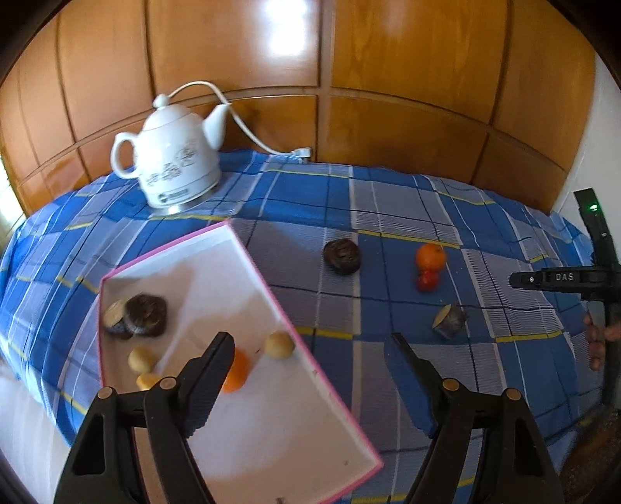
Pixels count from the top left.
Tell me how wide the dark wrinkled fruit seen at (341, 252) is. [inches]
Answer:
Somewhere near 1.7 in.
Which is further into the scene, the pink-edged tray or the dark wrinkled fruit seen at (341, 252)?
Answer:
I think the dark wrinkled fruit.
